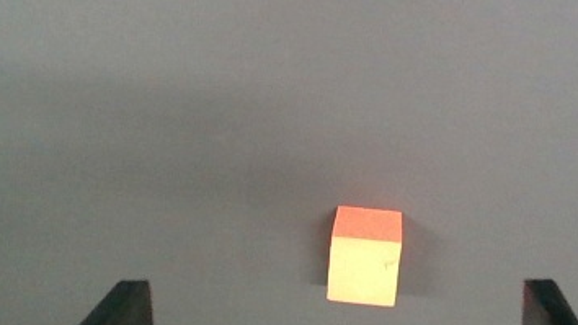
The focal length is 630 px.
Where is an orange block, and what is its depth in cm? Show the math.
Location: (368, 232)
Edges: (360, 302), (370, 208)
Size in pixels = √((370 - 360)² + (302 - 208)²) = 95 px
Physical size ≈ 8.2 cm
Distance = focal length · physical size / size in pixels = 630 · 8.2 / 95 = 54.4 cm
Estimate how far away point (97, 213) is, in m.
0.601
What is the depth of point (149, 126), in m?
0.580
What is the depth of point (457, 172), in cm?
57.9
